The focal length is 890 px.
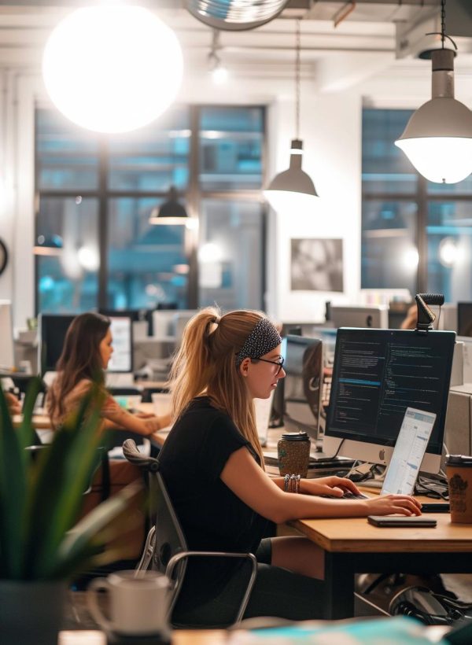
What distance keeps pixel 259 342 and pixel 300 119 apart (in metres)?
7.26

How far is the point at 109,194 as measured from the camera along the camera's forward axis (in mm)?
9805

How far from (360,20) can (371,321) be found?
2.53 meters

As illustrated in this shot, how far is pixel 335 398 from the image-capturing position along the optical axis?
285 centimetres

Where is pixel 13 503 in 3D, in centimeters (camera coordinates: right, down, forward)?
(-24, 20, 98)

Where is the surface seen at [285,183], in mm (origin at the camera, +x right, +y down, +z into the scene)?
(307, -852, 5477)

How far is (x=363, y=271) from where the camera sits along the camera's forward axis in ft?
32.4

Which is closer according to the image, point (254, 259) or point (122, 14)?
point (122, 14)

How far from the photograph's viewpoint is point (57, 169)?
9664mm

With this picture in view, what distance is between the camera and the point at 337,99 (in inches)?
372

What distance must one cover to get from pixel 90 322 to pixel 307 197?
1.91 m

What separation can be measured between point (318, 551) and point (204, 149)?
774 centimetres

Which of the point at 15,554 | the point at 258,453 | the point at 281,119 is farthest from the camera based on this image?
the point at 281,119

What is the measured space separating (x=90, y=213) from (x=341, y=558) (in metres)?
8.24

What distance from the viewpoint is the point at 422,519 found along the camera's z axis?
2164mm

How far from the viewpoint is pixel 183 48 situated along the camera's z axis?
8.66 metres

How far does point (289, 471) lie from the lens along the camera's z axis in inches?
107

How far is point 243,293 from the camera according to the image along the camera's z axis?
10.2 meters

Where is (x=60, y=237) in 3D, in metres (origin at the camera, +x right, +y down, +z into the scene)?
(-1.90, -0.91, 9.62)

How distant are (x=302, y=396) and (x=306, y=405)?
0.07m

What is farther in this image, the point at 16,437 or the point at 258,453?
the point at 258,453

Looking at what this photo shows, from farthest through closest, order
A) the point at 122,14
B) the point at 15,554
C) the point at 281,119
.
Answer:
the point at 281,119 > the point at 122,14 > the point at 15,554

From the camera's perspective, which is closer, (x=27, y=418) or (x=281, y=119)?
(x=27, y=418)
